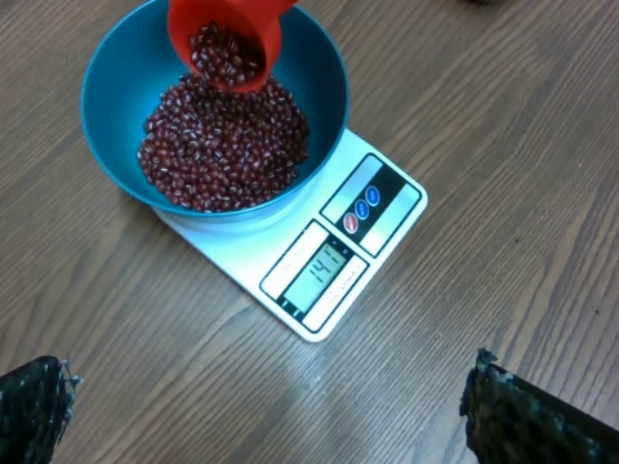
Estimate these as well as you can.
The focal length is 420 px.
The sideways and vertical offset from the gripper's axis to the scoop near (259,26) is 0.6 centimeters to the left and 7.3 centimeters up.
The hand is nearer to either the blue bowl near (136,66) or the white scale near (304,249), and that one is the white scale.
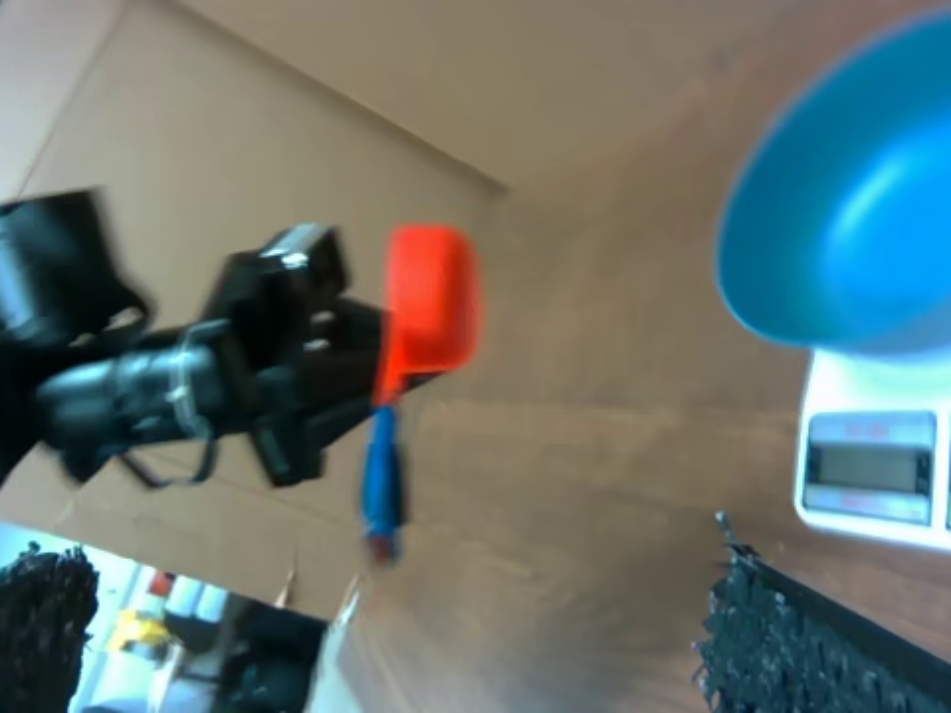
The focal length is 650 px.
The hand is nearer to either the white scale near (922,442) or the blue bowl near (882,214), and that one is the white scale.
